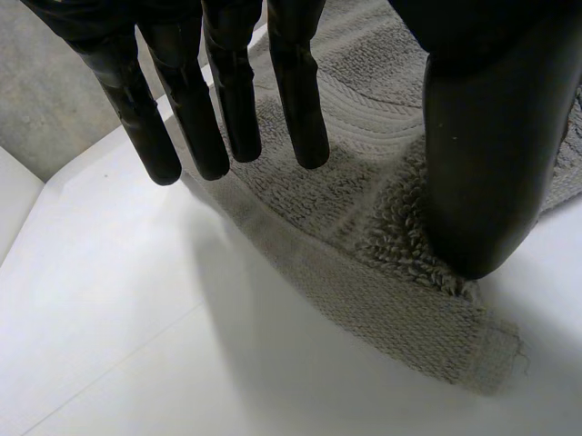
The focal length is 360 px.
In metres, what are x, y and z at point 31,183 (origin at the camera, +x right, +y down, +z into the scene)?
(-0.402, -0.059, 0.546)

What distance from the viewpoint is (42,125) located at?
1.848ft

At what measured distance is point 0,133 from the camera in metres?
0.548

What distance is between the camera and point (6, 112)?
0.539m

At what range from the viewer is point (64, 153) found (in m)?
0.592

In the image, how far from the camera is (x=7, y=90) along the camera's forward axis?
0.528 meters

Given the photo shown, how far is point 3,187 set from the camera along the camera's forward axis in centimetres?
47.8

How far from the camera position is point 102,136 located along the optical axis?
60.1 centimetres

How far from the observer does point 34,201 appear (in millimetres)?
518

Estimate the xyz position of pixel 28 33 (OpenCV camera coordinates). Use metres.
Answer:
(-0.377, -0.270, 0.507)

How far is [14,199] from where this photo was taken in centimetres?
47.9
